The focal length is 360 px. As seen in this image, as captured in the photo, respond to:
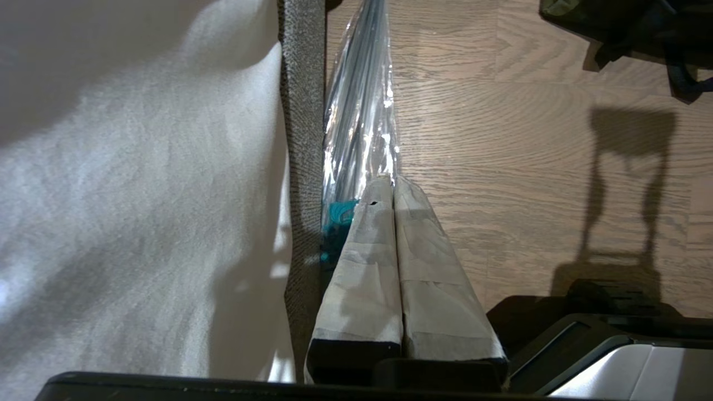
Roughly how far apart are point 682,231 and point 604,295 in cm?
21.2

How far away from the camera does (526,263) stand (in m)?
0.578

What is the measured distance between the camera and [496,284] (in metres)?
0.581

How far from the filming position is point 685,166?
0.562m

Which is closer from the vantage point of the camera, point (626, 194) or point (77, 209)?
point (77, 209)

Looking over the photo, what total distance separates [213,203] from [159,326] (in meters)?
0.056

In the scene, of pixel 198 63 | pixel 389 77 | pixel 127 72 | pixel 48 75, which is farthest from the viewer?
pixel 389 77

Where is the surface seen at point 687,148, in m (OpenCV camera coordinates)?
(0.517, -0.089, 0.561)

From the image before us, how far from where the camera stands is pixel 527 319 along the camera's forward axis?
582mm

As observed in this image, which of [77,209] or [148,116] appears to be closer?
[77,209]

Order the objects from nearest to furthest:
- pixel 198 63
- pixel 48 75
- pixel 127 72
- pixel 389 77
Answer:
pixel 48 75 < pixel 127 72 < pixel 198 63 < pixel 389 77

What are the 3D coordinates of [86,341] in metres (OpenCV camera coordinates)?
(-0.084, 0.043, 0.113)

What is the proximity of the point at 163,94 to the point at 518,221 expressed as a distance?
552mm

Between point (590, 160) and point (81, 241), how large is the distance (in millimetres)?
648

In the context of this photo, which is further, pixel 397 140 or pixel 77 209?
pixel 397 140

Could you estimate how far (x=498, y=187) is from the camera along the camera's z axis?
574 millimetres

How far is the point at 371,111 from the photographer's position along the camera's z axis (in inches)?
21.45

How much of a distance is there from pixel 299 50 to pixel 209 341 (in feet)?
0.742

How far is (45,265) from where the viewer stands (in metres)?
0.100

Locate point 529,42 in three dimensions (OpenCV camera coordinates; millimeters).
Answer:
(270, -254, 561)

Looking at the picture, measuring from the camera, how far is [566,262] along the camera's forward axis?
1.888ft

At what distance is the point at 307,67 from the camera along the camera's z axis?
1.083 ft

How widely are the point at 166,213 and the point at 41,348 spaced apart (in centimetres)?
5.7
